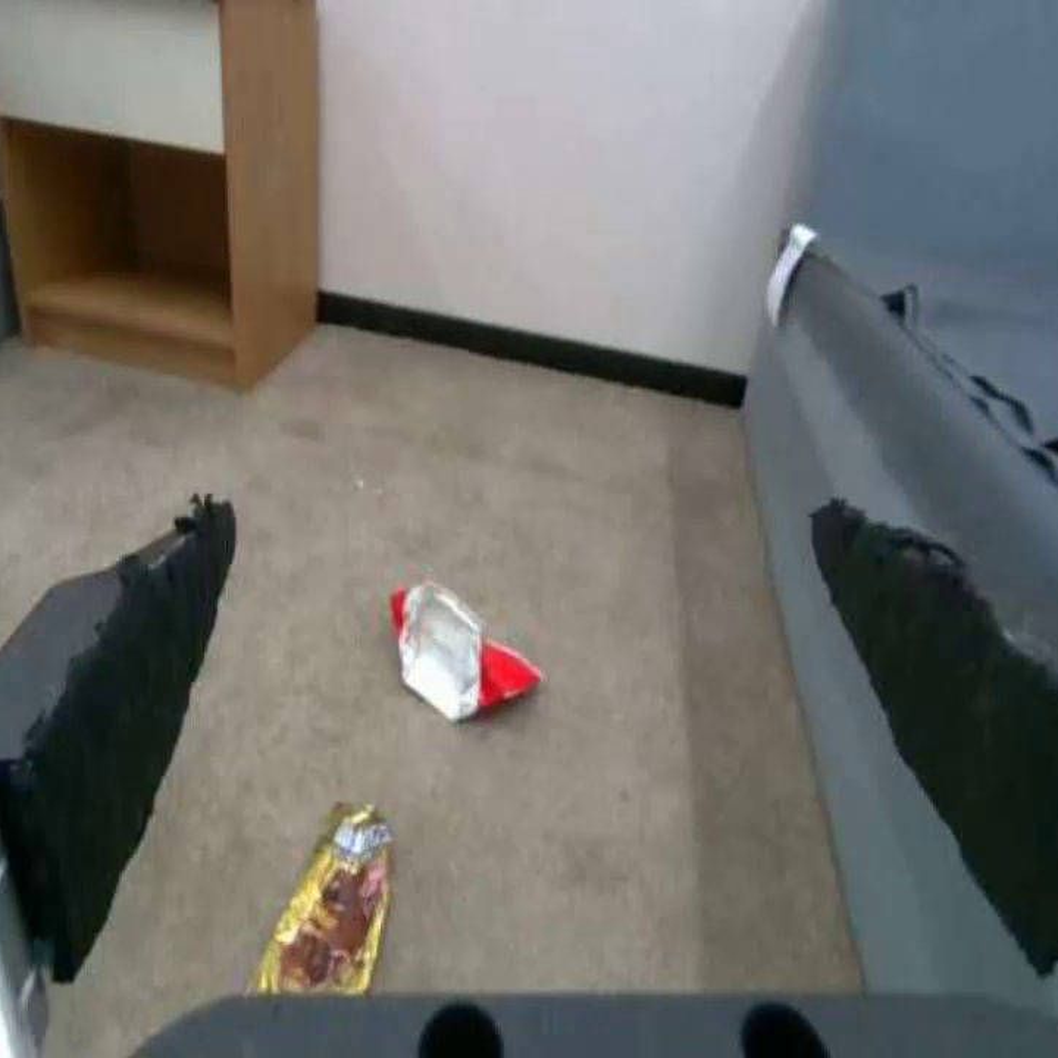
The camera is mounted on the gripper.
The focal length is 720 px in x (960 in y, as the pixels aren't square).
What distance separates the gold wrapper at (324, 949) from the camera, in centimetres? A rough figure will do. 49 cm
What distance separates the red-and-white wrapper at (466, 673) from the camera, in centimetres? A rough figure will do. 67 cm
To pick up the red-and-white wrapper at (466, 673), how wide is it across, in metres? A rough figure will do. 0.09 m
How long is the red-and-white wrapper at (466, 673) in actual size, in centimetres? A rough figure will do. 14 cm
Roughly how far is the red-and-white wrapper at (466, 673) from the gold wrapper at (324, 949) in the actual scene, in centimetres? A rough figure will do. 24 cm
